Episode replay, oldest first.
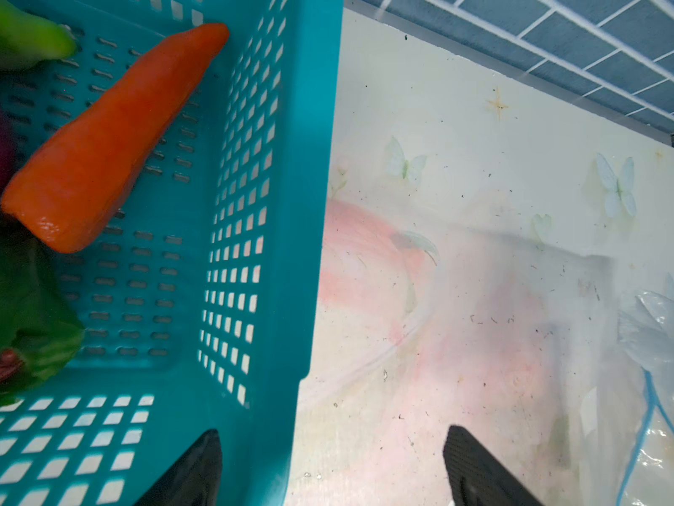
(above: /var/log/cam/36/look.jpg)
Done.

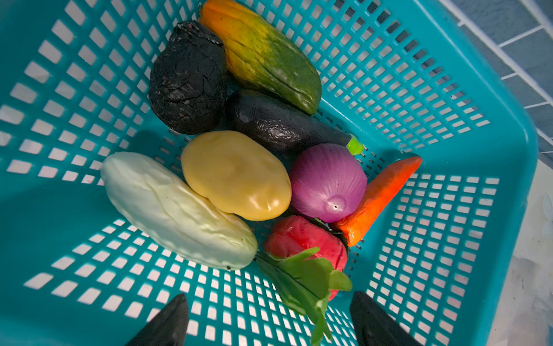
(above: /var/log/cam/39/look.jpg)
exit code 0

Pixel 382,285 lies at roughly 9.2 inches from the camera.
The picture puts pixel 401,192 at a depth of 10.1 inches.
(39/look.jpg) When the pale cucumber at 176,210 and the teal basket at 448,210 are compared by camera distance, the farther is the teal basket.
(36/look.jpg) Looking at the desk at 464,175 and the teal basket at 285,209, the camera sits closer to the teal basket.
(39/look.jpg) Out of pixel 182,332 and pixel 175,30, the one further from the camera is pixel 175,30.
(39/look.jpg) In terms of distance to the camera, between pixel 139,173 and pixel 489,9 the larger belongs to pixel 489,9.
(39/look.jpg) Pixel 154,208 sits 5.5 inches from the camera.
